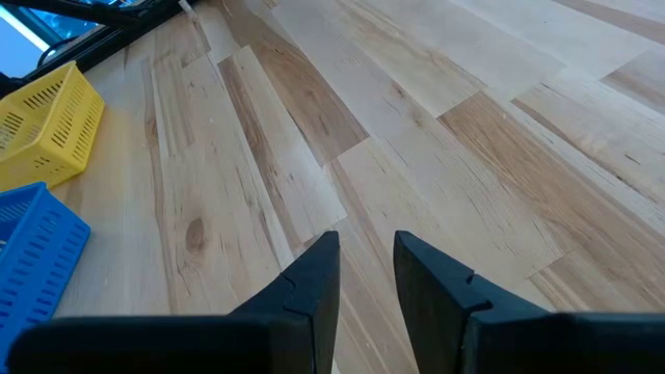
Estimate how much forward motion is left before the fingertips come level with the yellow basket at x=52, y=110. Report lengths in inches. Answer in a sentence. Counting only the direction the gripper points, the yellow basket at x=52, y=110 is ahead of the jaw tips by 10.3 in.
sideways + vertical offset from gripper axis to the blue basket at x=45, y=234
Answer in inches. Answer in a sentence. The alignment correction needed for the blue basket at x=45, y=234 in the gripper frame is 9.5 in to the left and 2.8 in down.
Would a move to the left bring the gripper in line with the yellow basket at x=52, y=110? yes
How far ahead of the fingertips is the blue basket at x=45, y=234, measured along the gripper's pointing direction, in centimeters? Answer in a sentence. Along the gripper's pointing direction, the blue basket at x=45, y=234 lies ahead of the fingertips by 13.8 cm.
